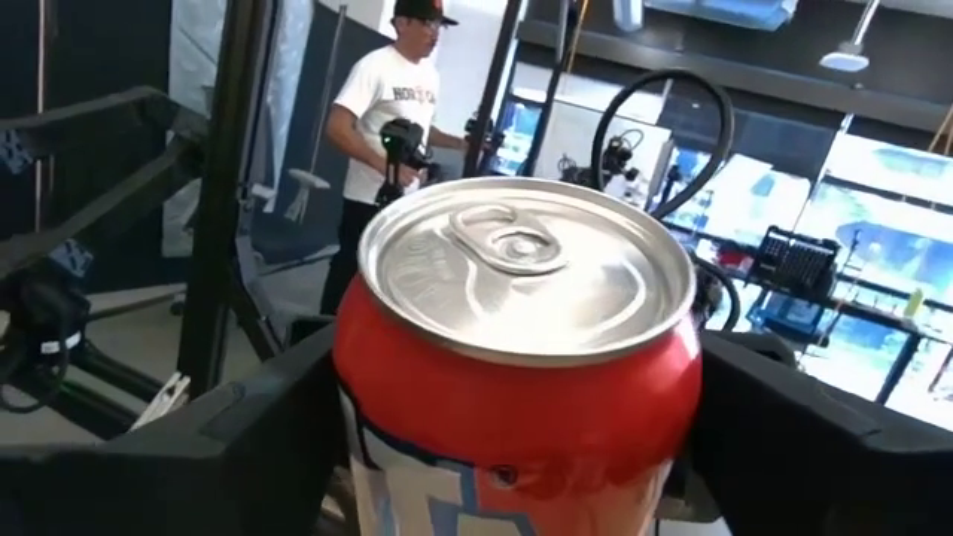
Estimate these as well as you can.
Question: how far is the hand from the can at column 517, row 362 at the finger tips
Tell me briefly.
Answer: Straight-line range from the fingertips to the can at column 517, row 362: 4.3 centimeters.

